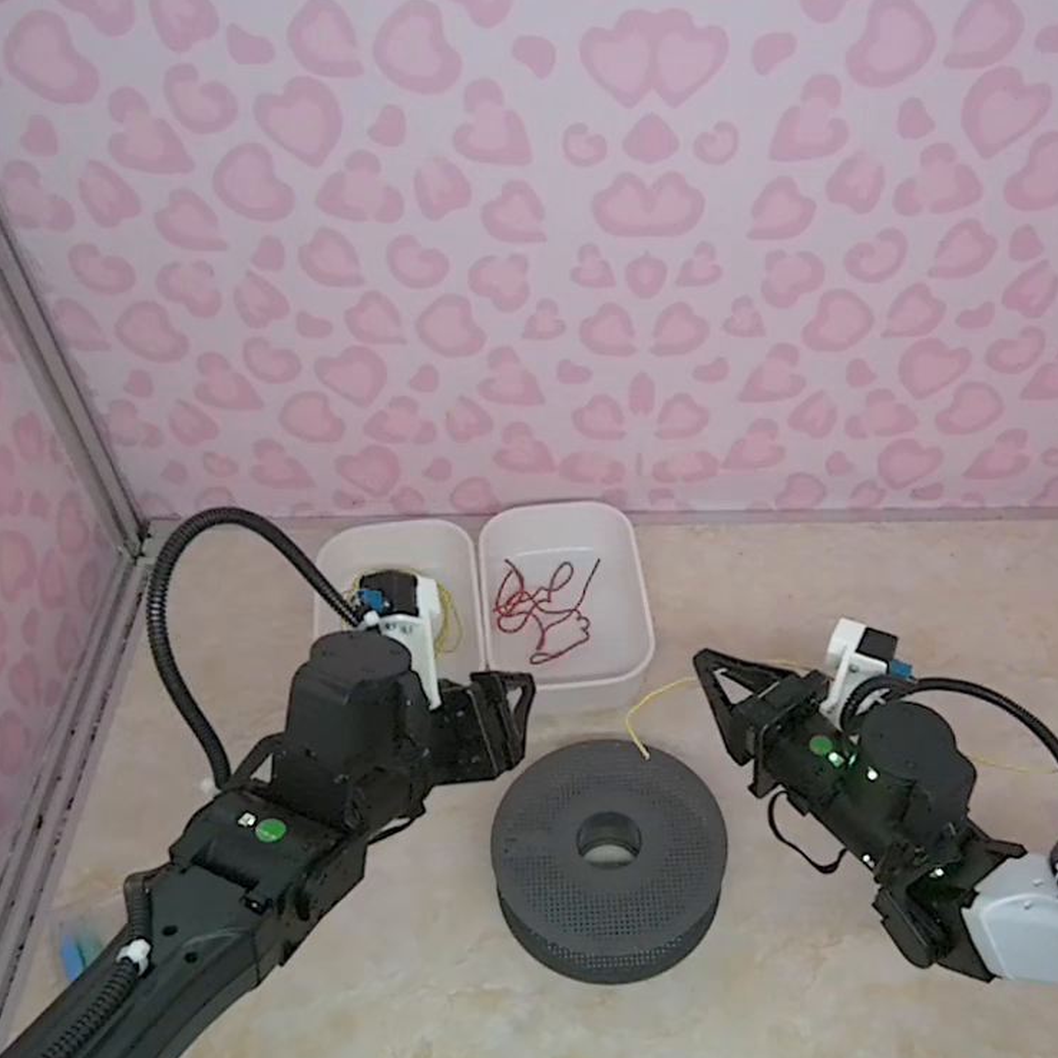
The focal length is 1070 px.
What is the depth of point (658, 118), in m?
0.928
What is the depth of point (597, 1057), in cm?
85.8
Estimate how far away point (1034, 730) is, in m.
0.797
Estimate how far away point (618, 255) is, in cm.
101.7
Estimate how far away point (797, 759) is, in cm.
73.3
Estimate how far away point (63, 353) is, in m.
1.077
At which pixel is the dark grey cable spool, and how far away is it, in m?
(627, 906), 0.863 m
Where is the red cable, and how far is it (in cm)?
(516, 602), 114.4 cm
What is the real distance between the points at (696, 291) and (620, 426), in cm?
18.1
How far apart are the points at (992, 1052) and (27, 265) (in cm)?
109.4
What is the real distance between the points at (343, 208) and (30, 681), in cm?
56.6
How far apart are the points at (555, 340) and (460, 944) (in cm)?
58.9
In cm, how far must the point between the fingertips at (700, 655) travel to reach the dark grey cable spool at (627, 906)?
21.5
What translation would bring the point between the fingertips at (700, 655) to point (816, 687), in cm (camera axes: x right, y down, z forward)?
7.0, 1.8, -8.6
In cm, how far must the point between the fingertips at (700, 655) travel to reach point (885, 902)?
22.9
